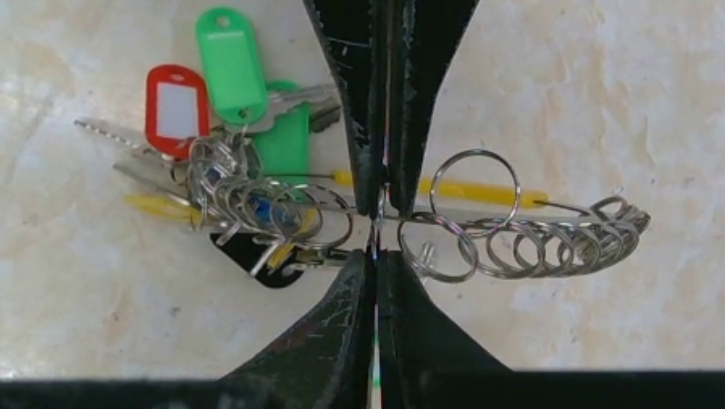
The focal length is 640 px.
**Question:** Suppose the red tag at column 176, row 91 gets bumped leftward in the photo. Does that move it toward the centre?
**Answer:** no

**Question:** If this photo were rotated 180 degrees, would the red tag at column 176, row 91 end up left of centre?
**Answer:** no

